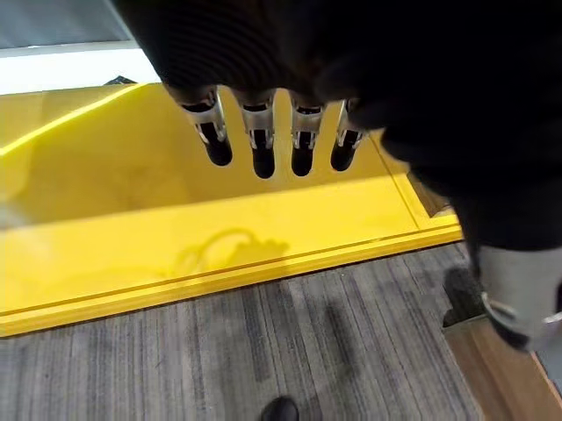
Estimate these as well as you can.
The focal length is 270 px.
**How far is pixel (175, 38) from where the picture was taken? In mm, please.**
53

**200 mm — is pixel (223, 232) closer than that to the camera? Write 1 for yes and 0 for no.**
0

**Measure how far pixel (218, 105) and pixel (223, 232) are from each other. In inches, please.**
13.4

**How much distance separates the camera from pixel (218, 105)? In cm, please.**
10.6

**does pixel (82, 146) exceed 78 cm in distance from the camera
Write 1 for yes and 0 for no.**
0

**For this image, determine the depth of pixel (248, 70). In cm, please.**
6.3

